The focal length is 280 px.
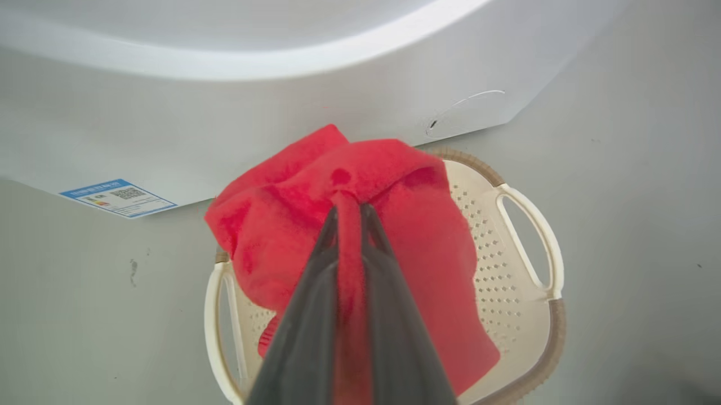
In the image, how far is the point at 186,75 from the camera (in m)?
0.201

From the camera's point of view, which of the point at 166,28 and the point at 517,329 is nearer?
the point at 166,28

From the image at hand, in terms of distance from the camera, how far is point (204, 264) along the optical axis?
40.4 cm

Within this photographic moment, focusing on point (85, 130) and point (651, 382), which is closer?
point (85, 130)

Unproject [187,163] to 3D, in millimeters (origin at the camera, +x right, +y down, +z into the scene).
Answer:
(-192, -35, 309)

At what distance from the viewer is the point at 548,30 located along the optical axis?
0.829 feet

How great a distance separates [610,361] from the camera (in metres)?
0.366

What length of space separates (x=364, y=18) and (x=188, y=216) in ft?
1.250

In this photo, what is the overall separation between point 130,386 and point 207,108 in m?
0.390

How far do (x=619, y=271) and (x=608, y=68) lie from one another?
0.412m

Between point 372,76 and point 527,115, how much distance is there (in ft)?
1.271

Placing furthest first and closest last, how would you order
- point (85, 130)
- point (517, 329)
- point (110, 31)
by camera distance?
point (517, 329) > point (85, 130) > point (110, 31)

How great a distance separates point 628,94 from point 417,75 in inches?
21.37

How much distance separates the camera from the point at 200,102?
0.227m

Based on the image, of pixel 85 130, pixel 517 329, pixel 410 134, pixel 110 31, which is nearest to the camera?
pixel 110 31

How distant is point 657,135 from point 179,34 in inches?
29.28

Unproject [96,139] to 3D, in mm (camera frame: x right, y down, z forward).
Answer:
(-229, -48, 234)

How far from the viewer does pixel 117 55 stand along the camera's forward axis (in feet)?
0.580

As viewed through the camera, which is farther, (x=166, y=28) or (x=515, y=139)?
(x=515, y=139)

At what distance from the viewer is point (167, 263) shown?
405 mm

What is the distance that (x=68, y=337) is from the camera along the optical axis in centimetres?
37.1

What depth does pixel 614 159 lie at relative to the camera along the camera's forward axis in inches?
18.69

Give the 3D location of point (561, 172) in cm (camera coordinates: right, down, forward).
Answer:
(34.5, -3.8, 46.6)
